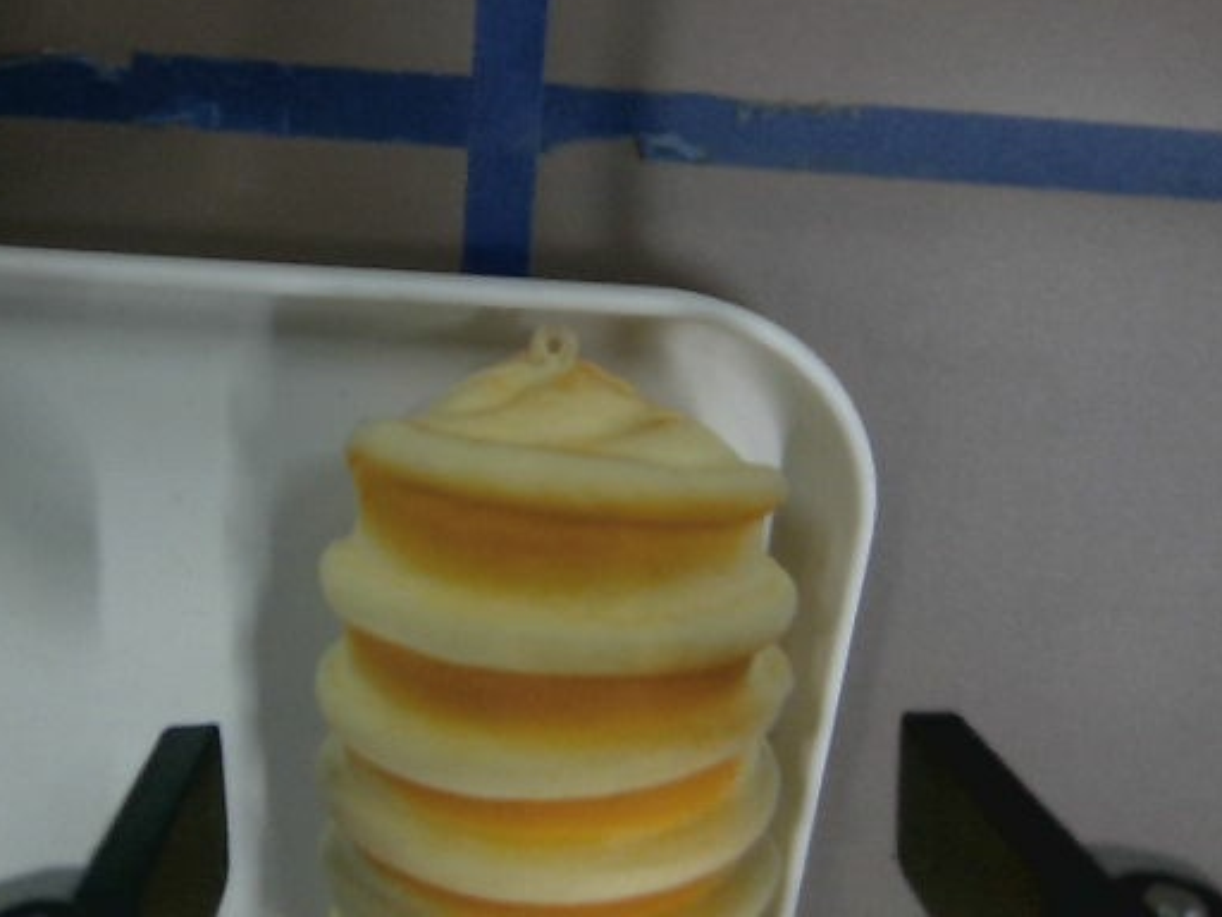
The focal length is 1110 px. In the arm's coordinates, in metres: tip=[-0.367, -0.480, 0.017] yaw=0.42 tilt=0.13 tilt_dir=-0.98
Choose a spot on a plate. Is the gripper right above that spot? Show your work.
Plate: at (29, 488)
Where the gripper would land: (554, 743)
Gap right in the picture ≈ -0.078 m
Gap up in the picture ≈ 0.035 m
Picture right, in the arm's axes = (cos(yaw), sin(yaw)) = (cos(0.42), sin(0.42)) = (0.913, 0.408)
Picture up, in the arm's axes = (-sin(yaw), cos(yaw)) = (-0.408, 0.913)
Move = gap right × picture right + gap up × picture up = -0.078 × (0.913, 0.408) + 0.035 × (-0.408, 0.913) = (-0.085, 0.000) m
Goal = tip + move = (-0.367, -0.480) + (-0.085, 0.000) = (-0.452, -0.480) m
Length of the move = √((-0.085)² + 0.000²) = 0.085 m
Lined up (within 0.02 m)? 0.085 ≥ 0.02, so no
